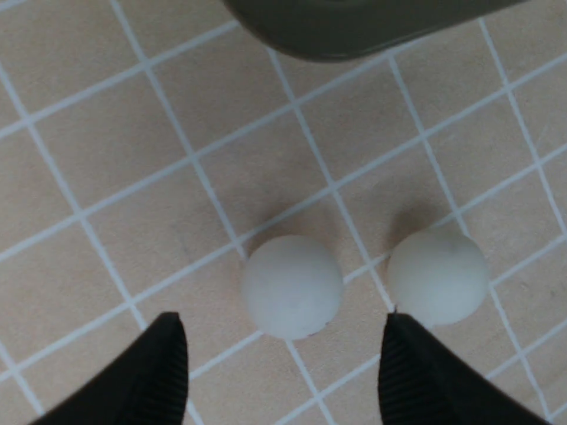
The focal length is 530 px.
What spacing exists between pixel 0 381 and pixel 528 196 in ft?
0.78

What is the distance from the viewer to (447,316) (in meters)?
0.21

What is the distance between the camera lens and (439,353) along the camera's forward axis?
0.312 feet

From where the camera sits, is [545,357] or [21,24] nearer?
[21,24]

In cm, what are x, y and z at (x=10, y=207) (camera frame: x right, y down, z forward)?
(-10.0, -0.2, 19.5)

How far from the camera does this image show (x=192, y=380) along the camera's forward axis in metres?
0.21

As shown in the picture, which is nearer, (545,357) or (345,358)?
(345,358)

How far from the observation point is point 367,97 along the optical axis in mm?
229

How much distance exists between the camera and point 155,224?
208mm

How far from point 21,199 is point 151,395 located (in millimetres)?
136

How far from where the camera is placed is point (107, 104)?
20.2 centimetres

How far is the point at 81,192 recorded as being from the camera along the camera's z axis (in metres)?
0.20

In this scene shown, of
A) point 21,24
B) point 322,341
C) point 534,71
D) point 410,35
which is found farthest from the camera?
point 534,71

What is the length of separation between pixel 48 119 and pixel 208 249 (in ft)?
0.25

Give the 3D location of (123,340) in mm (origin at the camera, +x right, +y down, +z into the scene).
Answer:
(-62, 50, 206)

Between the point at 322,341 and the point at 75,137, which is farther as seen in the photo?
the point at 322,341

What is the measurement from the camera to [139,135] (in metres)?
0.20

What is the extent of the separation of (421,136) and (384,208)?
0.04 meters

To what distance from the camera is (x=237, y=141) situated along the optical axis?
21.5 centimetres

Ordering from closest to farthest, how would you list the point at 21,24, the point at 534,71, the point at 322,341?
the point at 21,24 < the point at 322,341 < the point at 534,71

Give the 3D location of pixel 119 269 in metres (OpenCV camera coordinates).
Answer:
(-0.064, 0.022, 0.205)

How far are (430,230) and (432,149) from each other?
4.2 cm

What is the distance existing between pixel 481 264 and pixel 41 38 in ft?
0.61
